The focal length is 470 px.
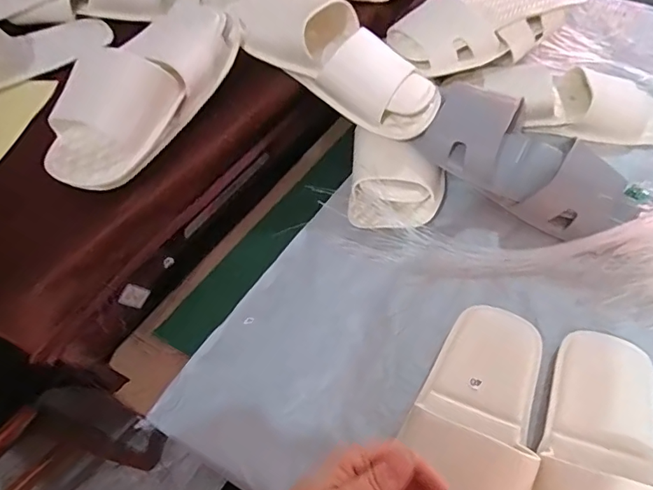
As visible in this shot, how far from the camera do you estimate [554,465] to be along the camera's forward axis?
0.322 metres

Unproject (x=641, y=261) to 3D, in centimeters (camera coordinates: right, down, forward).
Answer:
(33.0, 1.8, 46.0)

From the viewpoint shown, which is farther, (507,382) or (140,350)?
(140,350)

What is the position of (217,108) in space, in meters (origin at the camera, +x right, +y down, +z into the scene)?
(-0.112, -0.140, 0.535)

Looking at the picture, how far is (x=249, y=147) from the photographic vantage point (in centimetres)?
55.0

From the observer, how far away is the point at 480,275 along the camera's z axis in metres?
0.495

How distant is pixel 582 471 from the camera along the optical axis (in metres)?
0.311

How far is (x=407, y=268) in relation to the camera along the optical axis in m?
0.505

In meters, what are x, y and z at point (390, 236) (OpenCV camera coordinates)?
(0.073, -0.007, 0.524)

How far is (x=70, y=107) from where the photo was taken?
1.564ft

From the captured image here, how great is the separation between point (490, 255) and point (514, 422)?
0.190 meters

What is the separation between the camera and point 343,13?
58.4 centimetres

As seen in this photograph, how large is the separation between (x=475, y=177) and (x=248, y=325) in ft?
0.985

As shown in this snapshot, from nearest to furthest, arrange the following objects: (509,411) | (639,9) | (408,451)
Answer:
1. (408,451)
2. (509,411)
3. (639,9)

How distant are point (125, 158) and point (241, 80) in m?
0.166

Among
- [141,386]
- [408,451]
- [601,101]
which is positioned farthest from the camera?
[601,101]

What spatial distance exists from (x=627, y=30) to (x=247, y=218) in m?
0.689

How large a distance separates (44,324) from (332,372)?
0.810ft

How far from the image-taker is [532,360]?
1.359ft

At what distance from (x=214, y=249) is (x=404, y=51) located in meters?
0.338

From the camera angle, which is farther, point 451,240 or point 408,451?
point 451,240

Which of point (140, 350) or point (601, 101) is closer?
point (140, 350)

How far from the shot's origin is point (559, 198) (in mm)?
512
